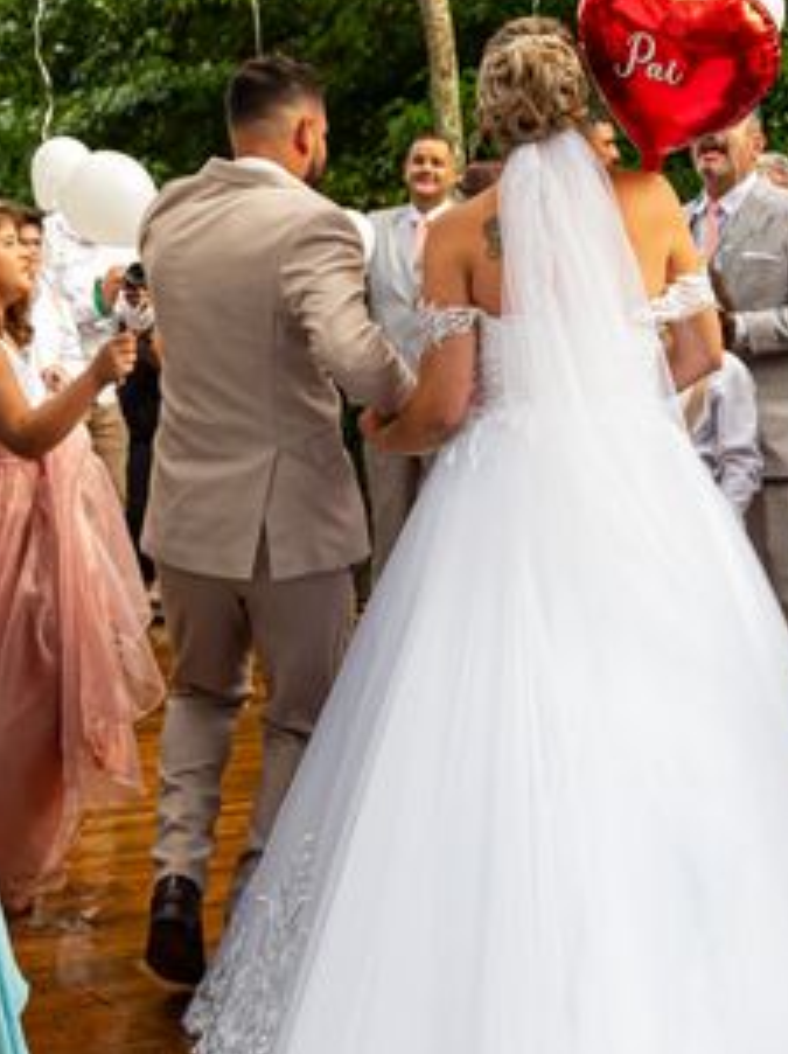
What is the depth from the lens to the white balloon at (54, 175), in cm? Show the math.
Edge pixels: (78, 139), (37, 207)
Real span across the line of sight ≈ 24.2 cm
Span in pixels = sqrt((78 - 37)^2 + (207 - 139)^2) = 79 px
Focal length ≈ 1930 px
Depth = focal length * real span / span in pixels = 1930 * 24.2 / 79 = 591.2 cm
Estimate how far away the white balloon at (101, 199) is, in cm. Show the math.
Edge pixels: (57, 195), (156, 195)
Real span across the line of sight ≈ 26.7 cm
Span in pixels = 156 - 57 = 99 px
Depth = focal length * real span / span in pixels = 1930 * 26.7 / 99 = 520.5 cm
